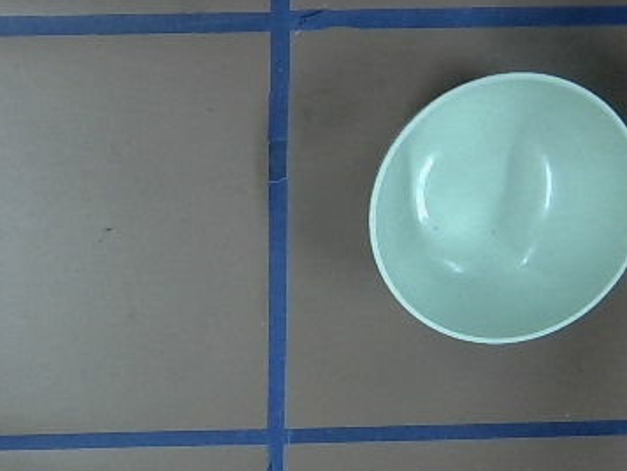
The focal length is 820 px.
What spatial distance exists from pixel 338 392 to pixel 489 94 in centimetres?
19.1

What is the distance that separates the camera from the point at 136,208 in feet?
1.449

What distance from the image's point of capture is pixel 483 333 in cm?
43.4

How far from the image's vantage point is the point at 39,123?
422 millimetres

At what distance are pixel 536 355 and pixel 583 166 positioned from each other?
0.121 m

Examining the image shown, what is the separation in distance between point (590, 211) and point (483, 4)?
121 millimetres

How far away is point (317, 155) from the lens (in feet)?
1.467

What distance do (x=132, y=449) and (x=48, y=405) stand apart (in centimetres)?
5.7

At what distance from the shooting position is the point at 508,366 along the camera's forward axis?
497 mm

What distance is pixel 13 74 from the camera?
1.357 feet

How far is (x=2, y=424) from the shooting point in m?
0.466

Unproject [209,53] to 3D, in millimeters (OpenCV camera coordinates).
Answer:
(-54, -95, 424)

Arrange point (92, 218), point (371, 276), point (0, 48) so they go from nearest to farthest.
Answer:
point (0, 48) < point (92, 218) < point (371, 276)

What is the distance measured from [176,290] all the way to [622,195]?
0.238 metres

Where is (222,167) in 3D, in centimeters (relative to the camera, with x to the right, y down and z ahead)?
(-5.0, -3.7, 44.2)

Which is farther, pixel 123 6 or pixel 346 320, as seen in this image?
pixel 346 320

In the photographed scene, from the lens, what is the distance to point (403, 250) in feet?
1.452

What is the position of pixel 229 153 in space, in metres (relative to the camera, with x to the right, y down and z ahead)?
(-0.046, -0.044, 0.440)

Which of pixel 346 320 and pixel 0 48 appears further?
pixel 346 320

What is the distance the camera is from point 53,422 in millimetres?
470

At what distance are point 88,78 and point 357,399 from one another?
9.49 inches

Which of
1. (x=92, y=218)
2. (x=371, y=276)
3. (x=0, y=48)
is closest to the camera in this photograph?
(x=0, y=48)
